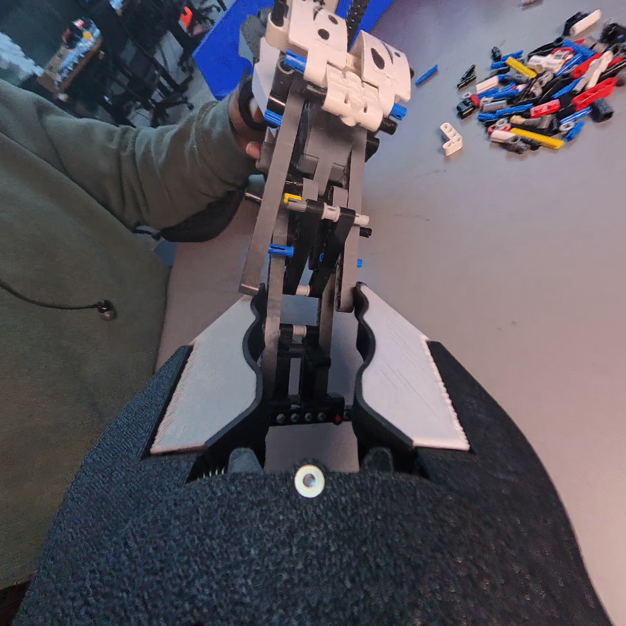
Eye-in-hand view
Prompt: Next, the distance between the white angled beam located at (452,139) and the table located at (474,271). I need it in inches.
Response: 5.0

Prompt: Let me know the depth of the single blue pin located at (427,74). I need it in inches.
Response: 11.0

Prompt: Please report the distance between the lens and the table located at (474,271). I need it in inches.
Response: 7.4

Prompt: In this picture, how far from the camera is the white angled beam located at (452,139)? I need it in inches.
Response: 9.0

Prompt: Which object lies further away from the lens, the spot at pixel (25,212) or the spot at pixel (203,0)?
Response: spot at pixel (203,0)

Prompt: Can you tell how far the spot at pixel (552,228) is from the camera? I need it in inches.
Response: 6.8

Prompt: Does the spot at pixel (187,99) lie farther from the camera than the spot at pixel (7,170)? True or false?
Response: True.

